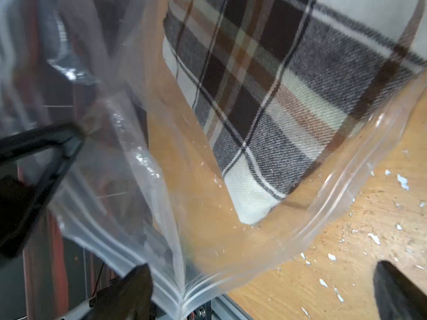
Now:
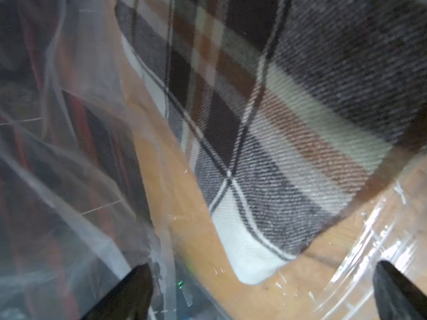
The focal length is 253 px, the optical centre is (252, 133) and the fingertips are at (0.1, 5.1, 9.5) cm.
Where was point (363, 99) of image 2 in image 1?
[334, 89]
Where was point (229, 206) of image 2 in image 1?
[241, 166]
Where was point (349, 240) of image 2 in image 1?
[315, 192]
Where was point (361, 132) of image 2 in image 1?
[332, 107]
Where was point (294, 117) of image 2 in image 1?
[296, 100]
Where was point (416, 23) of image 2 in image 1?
[362, 54]
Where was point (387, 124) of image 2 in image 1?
[345, 103]
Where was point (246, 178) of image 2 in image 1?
[257, 144]
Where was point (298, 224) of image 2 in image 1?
[290, 170]
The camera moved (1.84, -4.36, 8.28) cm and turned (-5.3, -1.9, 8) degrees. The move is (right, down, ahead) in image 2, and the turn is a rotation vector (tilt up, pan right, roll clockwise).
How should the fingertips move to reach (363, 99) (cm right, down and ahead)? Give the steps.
In image 1: (334, 89)
Lens distortion: small
With the camera's turn undone = (334, 89) rotated by (5.3, 1.9, -8) degrees = (337, 52)
Parallax in y = 52 - 99 = -47 px
Pixels from centre = 52 - 133 = -81 px
Depth = (focal length × move down - pixels from centre × move ahead) / parallax = (253 × (-4.36) - (-81) × 8.28) / (-47) = (-1103.08 - (-670.68)) / (-47) = -432.4 / (-47) = 9.2 cm
Right of the camera = (x - centre x) × depth / focal length = (363 - 252) × 9.2 / 253 = 4.0 cm
Down from the camera = (y - centre y) × depth / focal length = (99 - 133) × 9.2 / 253 = -1.2 cm
From the fingertips = (right, down, depth) - fingertips = (4.0, -1.2, 9.2) - (0.1, 5.1, 9.5) = (3.9, -6.3, -0.3) cm
Between the fingers? no
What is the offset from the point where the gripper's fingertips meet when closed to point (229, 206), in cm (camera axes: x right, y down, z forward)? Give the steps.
In image 1: (241, 166)
Lens distortion: small
With the camera's turn undone = (241, 166) rotated by (5.3, 1.9, -8) degrees = (252, 143)
Parallax in y = 143 - 206 = -63 px
Pixels from centre = 143 - 133 = 10 px
Depth = (focal length × move down - pixels from centre × move ahead) / parallax = (253 × (-4.36) - 10 × 8.28) / (-63) = (-1103.08 - 82.8) / (-63) = -1185.88 / (-63) = 18.8 cm
Right of the camera ≈ -1.6 cm
Down from the camera ≈ 5.0 cm
From the fingertips = (right, down, depth) - fingertips = (-1.6, 5.0, 18.8) - (0.1, 5.1, 9.5) = (-1.7, -0.1, 9.3) cm
Between the fingers? no
